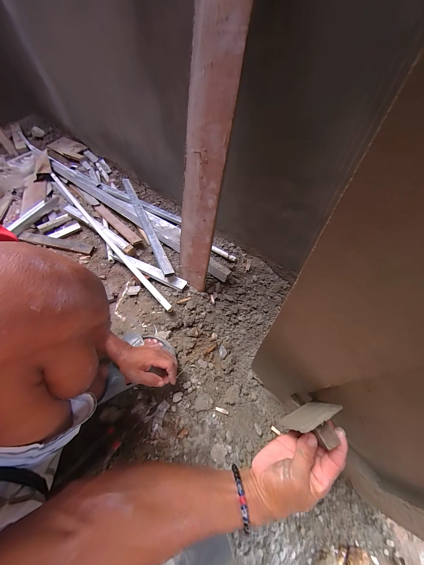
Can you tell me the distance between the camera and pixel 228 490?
0.254 m

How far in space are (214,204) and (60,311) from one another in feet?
1.100

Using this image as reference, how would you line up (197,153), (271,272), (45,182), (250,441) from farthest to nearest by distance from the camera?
(45,182), (271,272), (250,441), (197,153)

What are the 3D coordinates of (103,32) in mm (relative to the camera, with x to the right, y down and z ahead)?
(-302, -693, 538)

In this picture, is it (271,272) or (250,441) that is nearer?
(250,441)

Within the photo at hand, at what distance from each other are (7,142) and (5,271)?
5.094 ft

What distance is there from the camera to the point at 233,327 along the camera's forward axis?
0.549 m

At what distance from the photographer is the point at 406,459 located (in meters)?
0.230

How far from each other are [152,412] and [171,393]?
50 mm

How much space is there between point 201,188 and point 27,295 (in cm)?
34.7

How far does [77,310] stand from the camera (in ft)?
0.513

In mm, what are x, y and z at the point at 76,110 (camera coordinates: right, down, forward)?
(-664, -844, 950)

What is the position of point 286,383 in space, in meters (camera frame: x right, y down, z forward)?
(0.140, 0.190, 0.365)

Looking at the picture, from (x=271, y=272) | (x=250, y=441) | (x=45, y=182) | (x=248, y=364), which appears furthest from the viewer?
(x=45, y=182)

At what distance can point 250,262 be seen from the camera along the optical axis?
0.618 meters

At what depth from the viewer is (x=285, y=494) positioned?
0.773 feet

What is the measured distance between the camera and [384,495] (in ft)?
1.007

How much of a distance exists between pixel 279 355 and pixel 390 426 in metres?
0.134

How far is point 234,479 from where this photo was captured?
0.266 m

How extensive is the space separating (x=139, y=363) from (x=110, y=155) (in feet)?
3.399

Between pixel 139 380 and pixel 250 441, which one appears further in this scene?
pixel 250 441

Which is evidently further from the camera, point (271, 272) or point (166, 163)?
point (166, 163)

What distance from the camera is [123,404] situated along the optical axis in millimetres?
437
